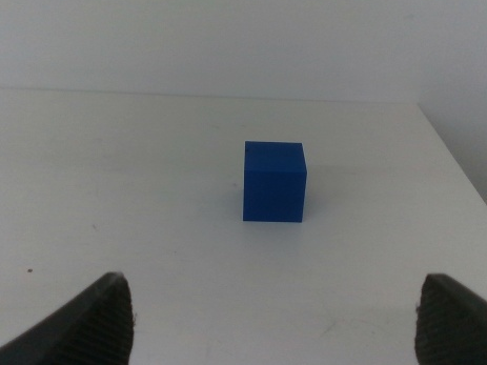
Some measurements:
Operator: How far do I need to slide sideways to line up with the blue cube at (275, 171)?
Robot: right: 1.2 cm
